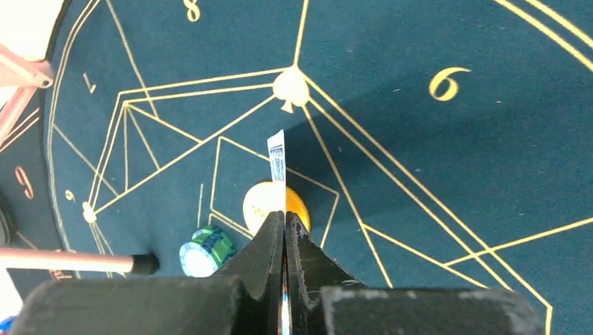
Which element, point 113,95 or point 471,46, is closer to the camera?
point 471,46

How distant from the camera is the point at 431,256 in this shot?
0.574ft

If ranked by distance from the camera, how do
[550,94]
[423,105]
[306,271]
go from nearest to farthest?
[306,271], [550,94], [423,105]

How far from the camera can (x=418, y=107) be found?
157mm

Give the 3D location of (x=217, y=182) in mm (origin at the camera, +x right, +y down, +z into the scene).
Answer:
(-55, 11, 241)

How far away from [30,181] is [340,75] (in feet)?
1.440

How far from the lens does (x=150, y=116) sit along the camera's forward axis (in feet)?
0.842

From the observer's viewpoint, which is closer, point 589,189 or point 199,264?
point 589,189

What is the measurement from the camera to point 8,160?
0.441 meters

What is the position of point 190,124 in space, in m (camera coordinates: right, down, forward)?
(-0.072, -0.029, 0.237)

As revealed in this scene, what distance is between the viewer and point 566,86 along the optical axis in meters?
0.128

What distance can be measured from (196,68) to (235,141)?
0.051m

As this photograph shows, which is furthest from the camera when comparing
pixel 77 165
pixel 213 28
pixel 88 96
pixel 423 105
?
pixel 77 165

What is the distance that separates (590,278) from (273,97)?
0.542 feet

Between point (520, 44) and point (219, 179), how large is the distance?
0.594ft

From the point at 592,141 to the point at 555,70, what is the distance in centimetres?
2.9

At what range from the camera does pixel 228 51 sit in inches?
7.93

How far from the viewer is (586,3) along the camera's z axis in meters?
0.119

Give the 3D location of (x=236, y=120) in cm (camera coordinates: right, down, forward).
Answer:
(-3.7, -2.9, 21.4)

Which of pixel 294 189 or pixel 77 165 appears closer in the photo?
pixel 294 189

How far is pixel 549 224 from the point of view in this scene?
0.143 m

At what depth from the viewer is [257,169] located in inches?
8.57

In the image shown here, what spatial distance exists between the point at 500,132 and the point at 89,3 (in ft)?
0.922
